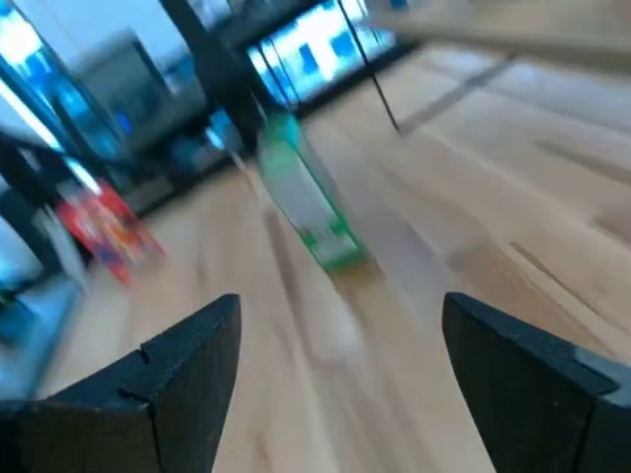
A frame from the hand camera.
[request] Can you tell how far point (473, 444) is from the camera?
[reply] 9.0 inches
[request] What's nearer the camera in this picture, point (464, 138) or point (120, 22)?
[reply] point (464, 138)
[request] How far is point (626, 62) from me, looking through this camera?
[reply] 6.6 inches
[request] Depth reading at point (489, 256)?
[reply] 12.6 inches
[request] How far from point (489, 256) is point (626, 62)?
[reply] 6.9 inches
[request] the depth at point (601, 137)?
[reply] 14.1 inches
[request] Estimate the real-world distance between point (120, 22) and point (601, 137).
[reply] 126.6 inches
